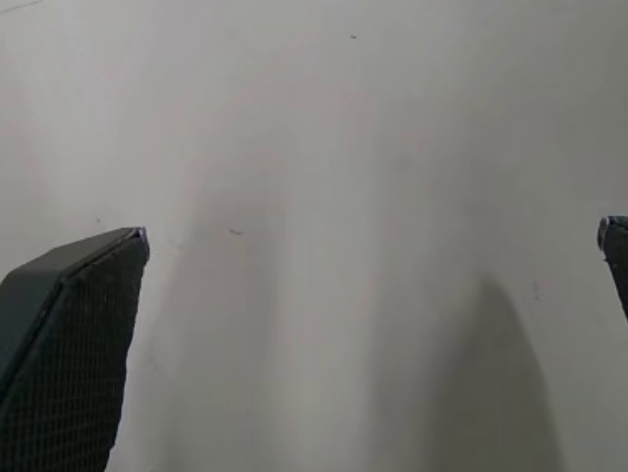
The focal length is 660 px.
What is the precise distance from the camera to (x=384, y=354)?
114mm

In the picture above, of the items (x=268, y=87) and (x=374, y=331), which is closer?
(x=374, y=331)

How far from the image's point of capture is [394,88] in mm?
144

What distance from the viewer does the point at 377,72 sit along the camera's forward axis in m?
0.146

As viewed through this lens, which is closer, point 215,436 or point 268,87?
point 215,436

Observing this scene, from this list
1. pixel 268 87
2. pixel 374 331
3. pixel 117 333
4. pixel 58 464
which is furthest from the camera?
pixel 268 87

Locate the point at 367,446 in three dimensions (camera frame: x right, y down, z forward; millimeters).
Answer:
(9, 34, 106)

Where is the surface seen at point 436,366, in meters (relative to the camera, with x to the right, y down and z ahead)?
(0.021, 0.022, 0.113)

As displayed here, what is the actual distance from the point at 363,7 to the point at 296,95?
3.3 cm

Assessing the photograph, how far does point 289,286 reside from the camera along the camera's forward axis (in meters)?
0.119

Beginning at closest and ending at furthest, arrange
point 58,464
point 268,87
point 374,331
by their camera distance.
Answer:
1. point 58,464
2. point 374,331
3. point 268,87

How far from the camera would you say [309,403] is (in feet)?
0.357

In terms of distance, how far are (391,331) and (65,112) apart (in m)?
0.080

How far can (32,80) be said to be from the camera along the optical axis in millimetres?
139

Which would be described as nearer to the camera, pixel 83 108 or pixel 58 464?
pixel 58 464

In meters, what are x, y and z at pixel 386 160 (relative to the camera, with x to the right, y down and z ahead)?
(0.015, -0.015, 0.134)

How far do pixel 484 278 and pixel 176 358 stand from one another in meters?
0.057

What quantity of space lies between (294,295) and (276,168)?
28mm

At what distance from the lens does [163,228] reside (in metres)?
0.123

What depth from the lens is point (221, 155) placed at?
5.19 inches

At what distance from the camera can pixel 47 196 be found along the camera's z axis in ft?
0.409

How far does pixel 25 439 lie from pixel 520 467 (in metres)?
0.076

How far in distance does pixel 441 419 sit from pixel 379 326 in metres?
0.019
